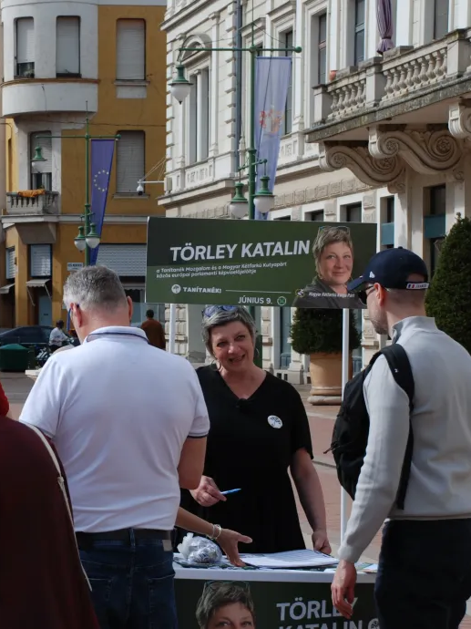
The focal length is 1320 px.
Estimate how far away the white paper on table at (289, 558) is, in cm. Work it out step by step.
Endpoints: (242, 561), (334, 557)
True span ≈ 34.8 cm
Span in pixels = √((334 - 242)² + (561 - 557)²) = 92 px
Depth = focal length · true span / span in pixels = 1320 · 34.8 / 92 = 499.3 cm
